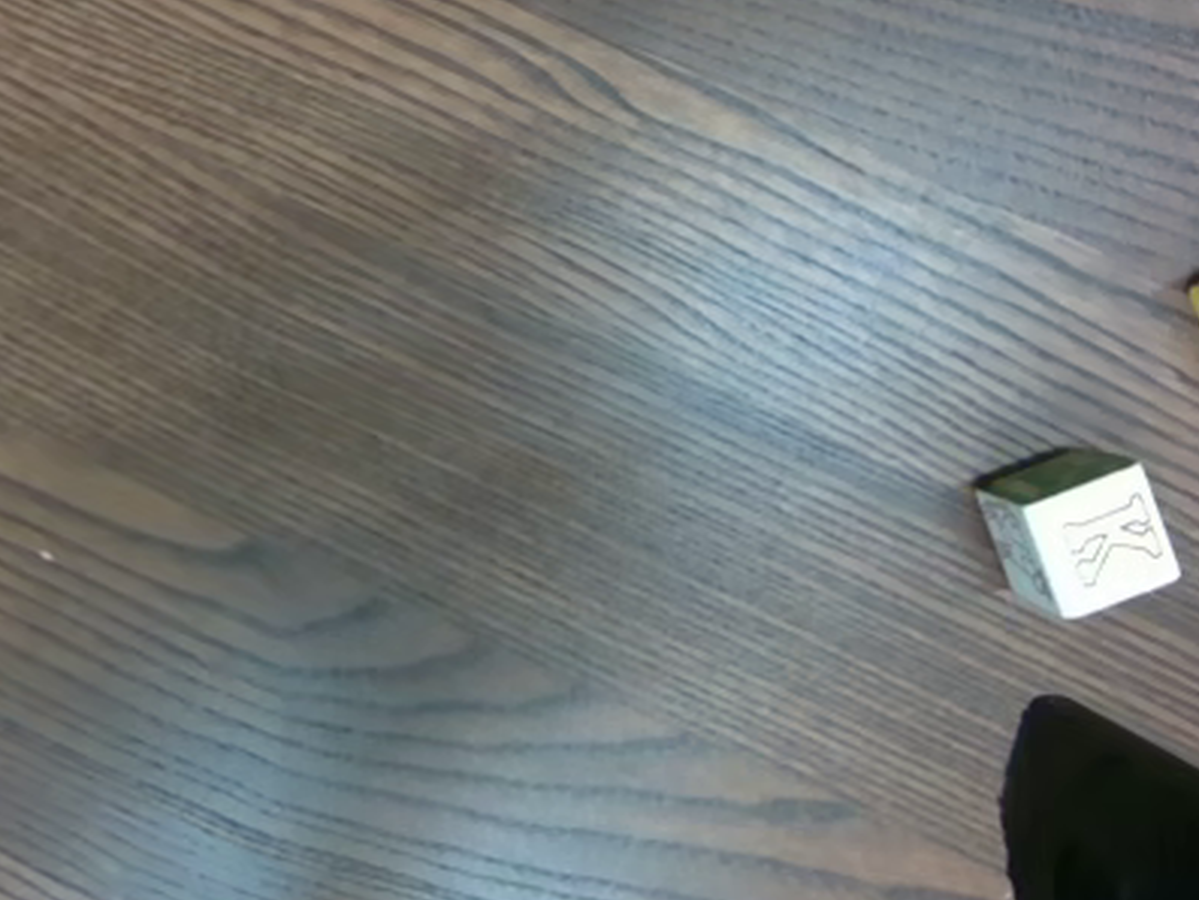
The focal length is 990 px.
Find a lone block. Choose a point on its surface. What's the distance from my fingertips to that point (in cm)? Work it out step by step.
Where the fingertips would meet: at (468, 751), depth ≈ 9.5 cm
Lone block: at (1079, 530), depth ≈ 23.3 cm
Ahead = object depth − fingertip depth = 23.3 − 9.5 = 13.8 cm
Right of the fingertips ≈ 14.5 cm
Down from the fingertips ≈ -0.4 cm
Total distance = √(ahead² + right² + down²) = √(13.8² + 14.5² + (-0.4)²) = 20.0 cm
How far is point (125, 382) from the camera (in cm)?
27.5
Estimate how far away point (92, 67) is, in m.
0.268
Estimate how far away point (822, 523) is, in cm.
26.7
